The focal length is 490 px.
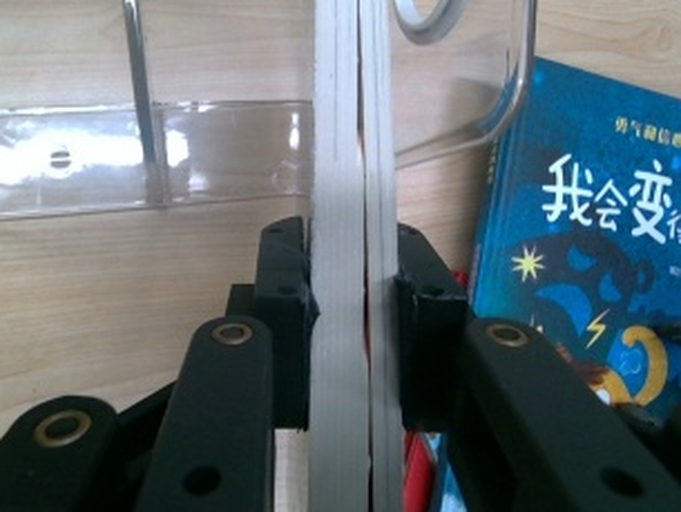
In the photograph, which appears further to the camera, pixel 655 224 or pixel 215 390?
pixel 655 224

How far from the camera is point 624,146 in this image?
26.3cm

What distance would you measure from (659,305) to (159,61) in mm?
282

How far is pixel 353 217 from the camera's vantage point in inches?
3.62

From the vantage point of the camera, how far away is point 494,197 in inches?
9.47

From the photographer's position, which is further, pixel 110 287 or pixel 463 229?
pixel 463 229

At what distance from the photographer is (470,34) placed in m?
0.265

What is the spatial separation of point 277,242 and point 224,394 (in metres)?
0.047

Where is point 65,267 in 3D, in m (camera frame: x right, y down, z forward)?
(-0.123, 0.005, 0.205)

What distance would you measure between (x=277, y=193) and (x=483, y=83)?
0.128 m

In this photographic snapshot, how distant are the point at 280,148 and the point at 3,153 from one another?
12.3 centimetres

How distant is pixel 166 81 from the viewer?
0.709ft

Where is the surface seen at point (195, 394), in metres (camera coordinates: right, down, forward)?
(-0.018, 0.017, 0.059)

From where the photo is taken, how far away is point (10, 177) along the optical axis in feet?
0.643

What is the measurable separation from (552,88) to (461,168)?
0.185 ft

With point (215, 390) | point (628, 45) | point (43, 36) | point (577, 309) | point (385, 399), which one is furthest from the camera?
point (628, 45)

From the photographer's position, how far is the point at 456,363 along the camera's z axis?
83 millimetres

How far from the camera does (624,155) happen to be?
263mm

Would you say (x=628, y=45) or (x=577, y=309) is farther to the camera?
(x=628, y=45)

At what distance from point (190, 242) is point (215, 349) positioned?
16.3 centimetres

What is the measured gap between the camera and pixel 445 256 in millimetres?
265

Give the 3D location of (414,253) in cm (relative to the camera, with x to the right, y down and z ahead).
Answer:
(1.4, 0.0, 9.7)

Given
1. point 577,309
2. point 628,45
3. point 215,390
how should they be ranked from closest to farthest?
1. point 215,390
2. point 577,309
3. point 628,45
